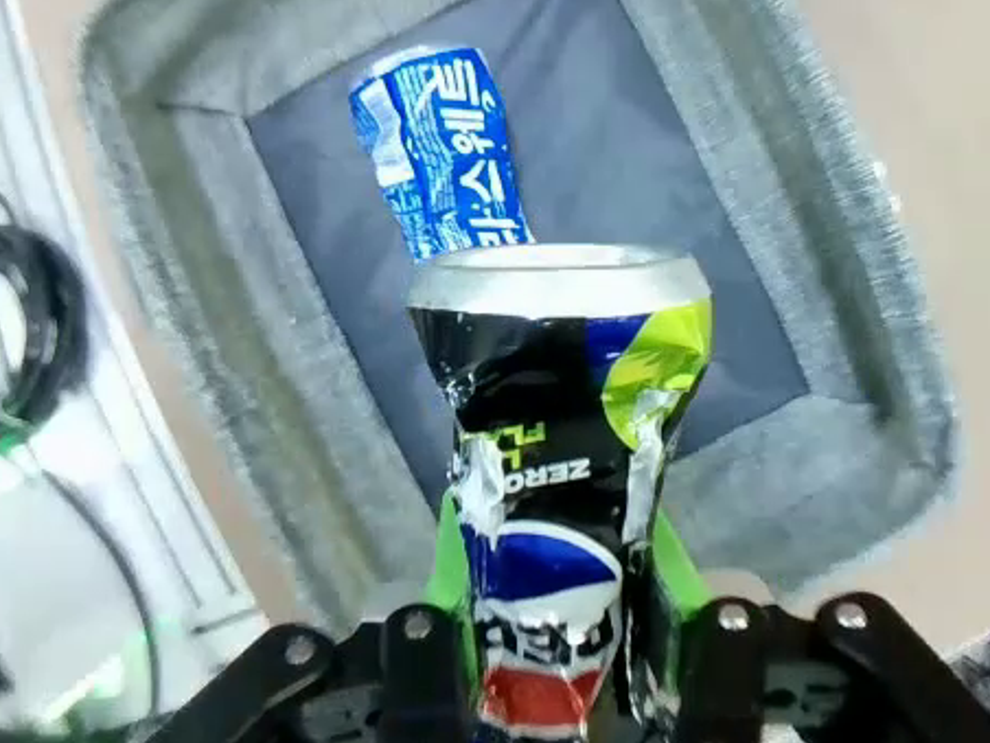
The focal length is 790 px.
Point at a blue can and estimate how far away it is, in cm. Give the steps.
Pixel: (426, 108)
Edges: (373, 164), (506, 137)
Apparent size = sqrt((506 - 373)^2 + (164 - 137)^2) = 136 px
Actual size: about 4.6 cm
Depth = focal length * actual size / apparent size = 790 * 4.6 / 136 = 26.7 cm
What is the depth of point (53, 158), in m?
0.46
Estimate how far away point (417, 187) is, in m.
0.26
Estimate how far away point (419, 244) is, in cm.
26.4
